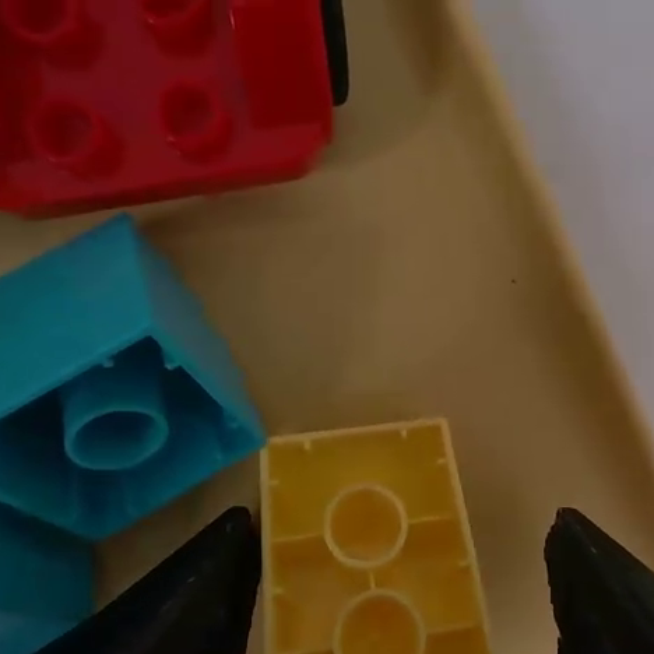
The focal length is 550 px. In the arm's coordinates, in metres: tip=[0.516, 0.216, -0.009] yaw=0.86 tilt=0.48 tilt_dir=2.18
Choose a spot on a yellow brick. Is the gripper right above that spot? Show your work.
Yellow brick: pixel (368, 520)
Going straight down, the gripper lands at: (400, 538)
Error right in the picture ≈ -0.006 m
Error up in the picture ≈ 0.005 m
Picture right, in the arm's axes = (cos(yaw), sin(yaw)) = (cos(0.86), sin(0.86)) = (0.652, 0.758)
Picture up, in the arm's axes = (-sin(yaw), cos(yaw)) = (-0.758, 0.652)
Move = error right × picture right + error up × picture up = -0.006 × (0.652, 0.758) + 0.005 × (-0.758, 0.652) = (-0.008, -0.001) m
New position = tip + move = (0.516, 0.216) + (-0.008, -0.001) = (0.508, 0.215) m
Length of the move = √((-0.008)² + (-0.001)²) = 0.008 m
Lined up (within 0.02 m)? 0.008 < 0.02, so yes
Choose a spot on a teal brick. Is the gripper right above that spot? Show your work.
Teal brick: pixel (59, 327)
Going straight down, the gripper lands at: (400, 538)
Error right in the picture ≈ -0.048 m
Error up in the picture ≈ 0.037 m
Picture right, in the arm's axes = (cos(yaw), sin(yaw)) = (cos(0.86), sin(0.86)) = (0.652, 0.758)
Picture up, in the arm's axes = (-sin(yaw), cos(yaw)) = (-0.758, 0.652)
Move = error right × picture right + error up × picture up = -0.048 × (0.652, 0.758) + 0.037 × (-0.758, 0.652) = (-0.059, -0.012) m
New position = tip + move = (0.516, 0.216) + (-0.059, -0.012) = (0.457, 0.204) m
Length of the move = √((-0.059)² + (-0.012)²) = 0.060 m
Lined up (within 0.02 m)? 0.060 ≥ 0.02, so no
